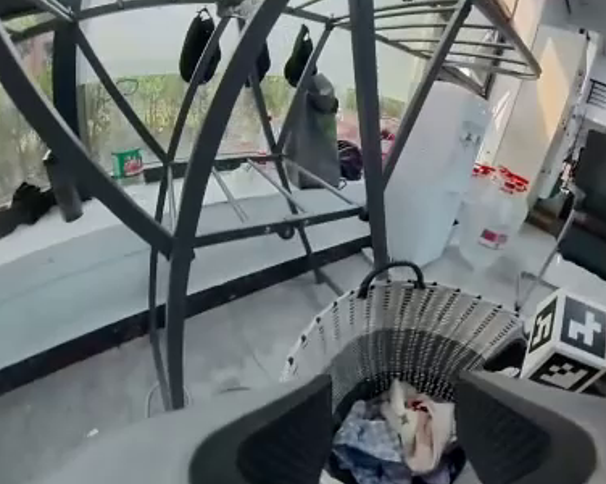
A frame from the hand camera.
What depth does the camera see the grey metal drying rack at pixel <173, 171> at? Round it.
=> The camera is 53 centimetres from the grey metal drying rack at pixel <173, 171>.
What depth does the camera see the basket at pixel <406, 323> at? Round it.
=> The camera is 47 centimetres from the basket at pixel <406, 323>.
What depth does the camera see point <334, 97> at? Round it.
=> The camera is 82 centimetres from point <334, 97>.
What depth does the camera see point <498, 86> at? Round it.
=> The camera is 143 centimetres from point <498, 86>.
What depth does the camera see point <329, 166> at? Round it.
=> The camera is 93 centimetres from point <329, 166>.
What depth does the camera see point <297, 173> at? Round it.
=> The camera is 85 centimetres from point <297, 173>.
